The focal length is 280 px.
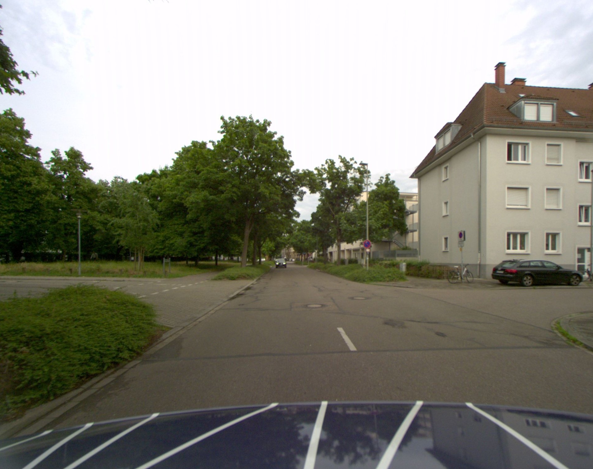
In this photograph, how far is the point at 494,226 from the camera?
17776 mm

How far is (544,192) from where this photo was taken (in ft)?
59.0

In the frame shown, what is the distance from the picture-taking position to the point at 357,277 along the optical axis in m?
19.3

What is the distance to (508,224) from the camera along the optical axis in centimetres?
1778

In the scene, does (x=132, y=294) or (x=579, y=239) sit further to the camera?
(x=579, y=239)

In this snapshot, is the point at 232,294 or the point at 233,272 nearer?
the point at 232,294

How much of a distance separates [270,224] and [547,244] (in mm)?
25440

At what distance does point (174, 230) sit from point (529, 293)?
3001 cm

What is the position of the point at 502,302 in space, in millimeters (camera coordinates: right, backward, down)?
(8031, -9921, 2603)

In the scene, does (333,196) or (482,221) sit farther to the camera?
(333,196)

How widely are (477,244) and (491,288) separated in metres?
5.92

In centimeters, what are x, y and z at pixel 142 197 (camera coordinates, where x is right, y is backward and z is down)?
(-1161, -2335, -267)

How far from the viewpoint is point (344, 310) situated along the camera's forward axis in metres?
8.53

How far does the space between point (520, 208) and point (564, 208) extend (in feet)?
10.2

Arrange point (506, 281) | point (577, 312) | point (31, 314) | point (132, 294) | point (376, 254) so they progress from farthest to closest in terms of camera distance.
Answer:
point (376, 254), point (506, 281), point (132, 294), point (577, 312), point (31, 314)

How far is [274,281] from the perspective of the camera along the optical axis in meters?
20.9

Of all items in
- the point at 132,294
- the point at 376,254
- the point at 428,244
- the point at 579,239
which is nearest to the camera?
the point at 132,294

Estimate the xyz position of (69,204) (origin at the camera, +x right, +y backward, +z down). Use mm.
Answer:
(-21506, -29884, -2657)

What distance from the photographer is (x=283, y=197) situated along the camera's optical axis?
27493 mm

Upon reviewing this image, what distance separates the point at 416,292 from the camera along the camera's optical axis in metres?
13.2

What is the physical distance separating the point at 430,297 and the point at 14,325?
11.9 m

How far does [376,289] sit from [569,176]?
16600 mm

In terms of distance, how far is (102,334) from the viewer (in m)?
4.29
